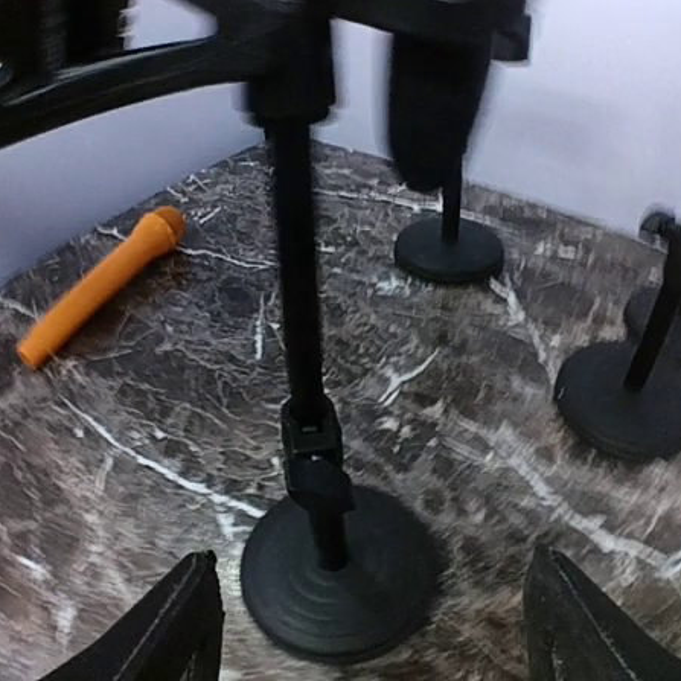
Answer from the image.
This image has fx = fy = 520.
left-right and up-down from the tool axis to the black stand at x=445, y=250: 0.07 m to the right / 0.07 m down
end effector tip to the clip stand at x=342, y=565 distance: 0.18 m
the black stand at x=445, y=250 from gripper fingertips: 0.43 m
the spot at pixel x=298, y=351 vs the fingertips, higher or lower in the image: higher
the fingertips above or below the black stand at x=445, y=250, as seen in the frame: below
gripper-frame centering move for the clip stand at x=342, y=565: 0.02 m to the left / 0.14 m down
